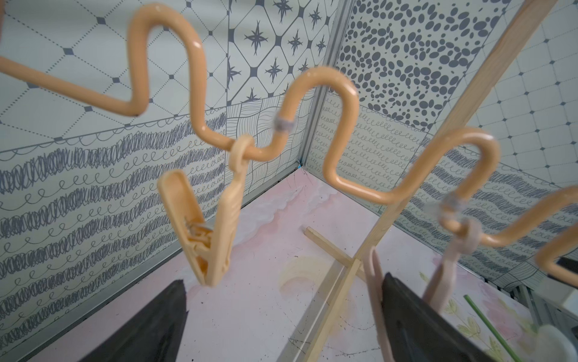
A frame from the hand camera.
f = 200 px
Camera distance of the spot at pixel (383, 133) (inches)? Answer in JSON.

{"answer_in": 25}

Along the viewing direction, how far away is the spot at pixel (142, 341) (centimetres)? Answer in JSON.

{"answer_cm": 7}

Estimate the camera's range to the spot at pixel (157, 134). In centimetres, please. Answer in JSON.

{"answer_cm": 31}

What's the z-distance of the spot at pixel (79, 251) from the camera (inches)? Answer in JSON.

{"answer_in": 12}

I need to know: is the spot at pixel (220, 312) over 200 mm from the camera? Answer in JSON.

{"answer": true}

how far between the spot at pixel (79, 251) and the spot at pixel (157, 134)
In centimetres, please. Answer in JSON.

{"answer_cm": 20}

